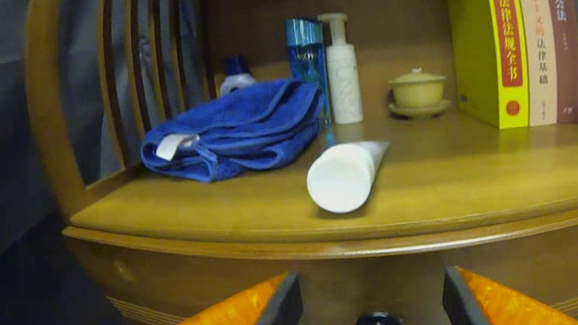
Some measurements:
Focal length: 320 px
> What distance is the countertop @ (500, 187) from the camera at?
16.9 cm
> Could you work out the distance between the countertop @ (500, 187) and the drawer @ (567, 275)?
8.7 cm
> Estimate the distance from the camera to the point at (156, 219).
22.9 cm
